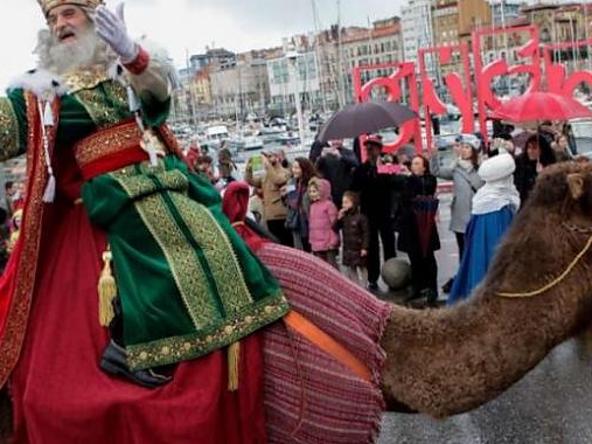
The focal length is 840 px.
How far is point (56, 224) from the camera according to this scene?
340 centimetres

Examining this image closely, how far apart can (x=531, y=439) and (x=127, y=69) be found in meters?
3.76

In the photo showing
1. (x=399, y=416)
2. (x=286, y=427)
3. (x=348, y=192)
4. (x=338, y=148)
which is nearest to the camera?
(x=286, y=427)

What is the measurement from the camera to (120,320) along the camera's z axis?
3120 mm

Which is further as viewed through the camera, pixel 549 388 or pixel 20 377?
pixel 549 388

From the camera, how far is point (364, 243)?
9.29 m

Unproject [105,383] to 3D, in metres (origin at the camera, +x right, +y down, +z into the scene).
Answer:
(-0.69, 0.58, 3.03)

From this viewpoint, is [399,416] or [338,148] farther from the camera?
[338,148]

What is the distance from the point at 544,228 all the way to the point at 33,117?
6.73 feet

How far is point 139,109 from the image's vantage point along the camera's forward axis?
10.7ft

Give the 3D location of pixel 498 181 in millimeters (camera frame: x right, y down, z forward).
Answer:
(1758, -351, 7291)

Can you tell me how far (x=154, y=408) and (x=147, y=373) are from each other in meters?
0.14

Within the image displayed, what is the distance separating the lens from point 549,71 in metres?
19.7

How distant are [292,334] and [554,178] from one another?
1.25 m

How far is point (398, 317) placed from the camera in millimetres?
3347

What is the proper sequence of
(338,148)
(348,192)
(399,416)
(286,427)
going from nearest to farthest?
1. (286,427)
2. (399,416)
3. (348,192)
4. (338,148)

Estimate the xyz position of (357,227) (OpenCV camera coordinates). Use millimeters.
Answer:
(685, 58, 9276)

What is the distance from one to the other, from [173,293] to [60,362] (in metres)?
0.49

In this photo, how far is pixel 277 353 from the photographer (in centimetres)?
311

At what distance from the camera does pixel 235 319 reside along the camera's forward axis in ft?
10.1

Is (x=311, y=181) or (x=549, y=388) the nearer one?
(x=549, y=388)

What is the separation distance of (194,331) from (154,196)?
21.5 inches

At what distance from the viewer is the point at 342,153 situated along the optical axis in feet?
37.2
